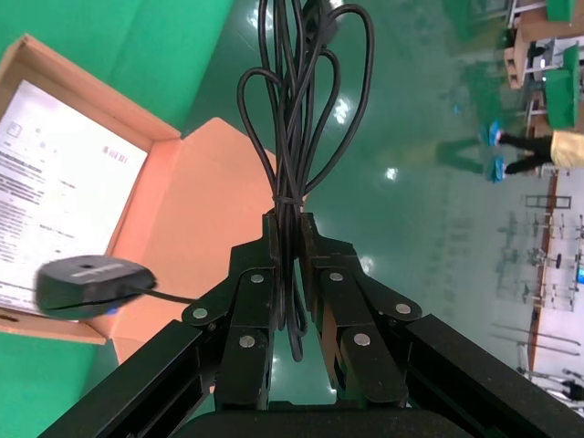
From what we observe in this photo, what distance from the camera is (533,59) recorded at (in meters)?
3.341

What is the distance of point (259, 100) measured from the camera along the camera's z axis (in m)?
0.669

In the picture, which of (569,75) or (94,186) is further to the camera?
(569,75)

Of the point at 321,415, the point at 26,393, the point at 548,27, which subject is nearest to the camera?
the point at 321,415

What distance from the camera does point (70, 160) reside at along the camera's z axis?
400 millimetres

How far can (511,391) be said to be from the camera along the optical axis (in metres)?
0.078

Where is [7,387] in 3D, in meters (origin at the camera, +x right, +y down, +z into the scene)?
(-0.283, 0.168, 0.372)

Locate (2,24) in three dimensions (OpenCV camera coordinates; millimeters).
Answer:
(-269, -181, 349)

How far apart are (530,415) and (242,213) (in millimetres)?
442

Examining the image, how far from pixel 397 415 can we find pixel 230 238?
17.00 inches

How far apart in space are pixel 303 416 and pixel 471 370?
0.127ft

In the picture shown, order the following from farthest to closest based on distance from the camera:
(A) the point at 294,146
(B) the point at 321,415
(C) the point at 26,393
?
1. (C) the point at 26,393
2. (A) the point at 294,146
3. (B) the point at 321,415

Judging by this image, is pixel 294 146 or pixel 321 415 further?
pixel 294 146

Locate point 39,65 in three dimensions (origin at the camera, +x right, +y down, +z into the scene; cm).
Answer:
(-23.6, -14.4, 35.5)

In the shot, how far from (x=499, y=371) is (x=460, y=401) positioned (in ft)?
0.034

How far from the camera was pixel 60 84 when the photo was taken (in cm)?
38.0

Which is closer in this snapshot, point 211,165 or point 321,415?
point 321,415

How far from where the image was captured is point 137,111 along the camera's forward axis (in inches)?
15.98

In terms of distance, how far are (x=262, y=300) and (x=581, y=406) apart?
5458 mm

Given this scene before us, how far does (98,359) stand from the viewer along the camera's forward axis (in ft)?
1.467

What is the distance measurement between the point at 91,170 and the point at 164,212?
92 mm

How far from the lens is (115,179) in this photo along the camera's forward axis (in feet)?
1.442

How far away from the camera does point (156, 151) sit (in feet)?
1.511
